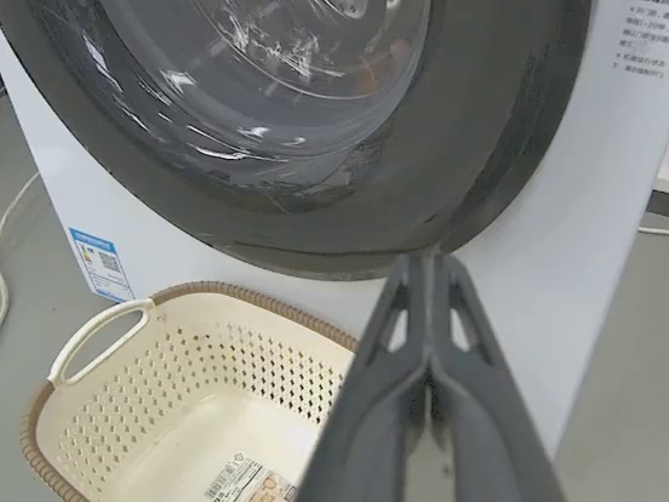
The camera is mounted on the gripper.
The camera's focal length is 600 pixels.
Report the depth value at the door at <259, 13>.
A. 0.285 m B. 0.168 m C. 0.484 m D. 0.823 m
C. 0.484 m
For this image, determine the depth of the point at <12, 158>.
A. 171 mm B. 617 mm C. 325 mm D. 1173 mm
D. 1173 mm
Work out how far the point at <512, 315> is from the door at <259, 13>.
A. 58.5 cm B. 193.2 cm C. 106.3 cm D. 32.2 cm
D. 32.2 cm
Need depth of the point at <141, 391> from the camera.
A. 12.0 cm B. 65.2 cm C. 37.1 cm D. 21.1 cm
B. 65.2 cm
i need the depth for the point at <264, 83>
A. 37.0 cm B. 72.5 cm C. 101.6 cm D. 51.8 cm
D. 51.8 cm
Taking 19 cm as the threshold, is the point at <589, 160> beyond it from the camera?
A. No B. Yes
B. Yes
